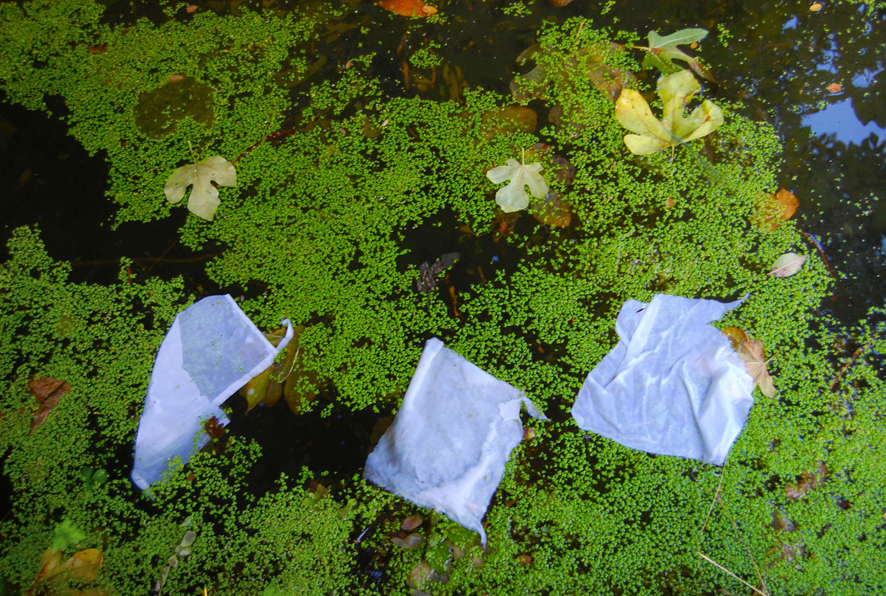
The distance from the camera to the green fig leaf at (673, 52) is 108cm.
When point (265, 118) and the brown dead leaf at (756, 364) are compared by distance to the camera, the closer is the brown dead leaf at (756, 364).
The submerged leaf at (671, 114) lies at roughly 104cm from the camera.
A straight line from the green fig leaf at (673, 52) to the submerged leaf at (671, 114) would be 13cm long.
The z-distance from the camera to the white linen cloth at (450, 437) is 94cm.
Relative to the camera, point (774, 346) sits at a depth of 95cm.
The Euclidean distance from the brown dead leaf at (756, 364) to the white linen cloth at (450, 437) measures 48cm.
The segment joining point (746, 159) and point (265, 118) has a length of 83cm.
